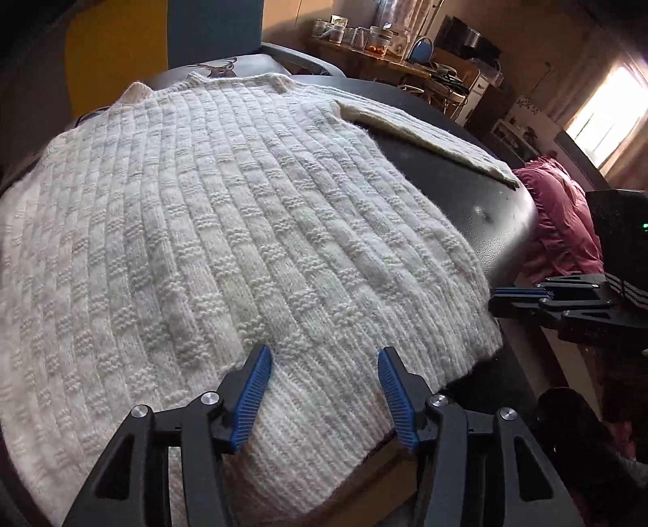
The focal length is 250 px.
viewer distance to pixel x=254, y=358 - 0.11 m
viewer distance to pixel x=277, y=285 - 0.14 m
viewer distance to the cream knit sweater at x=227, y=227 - 0.15 m
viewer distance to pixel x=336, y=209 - 0.19 m
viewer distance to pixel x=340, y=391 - 0.12 m
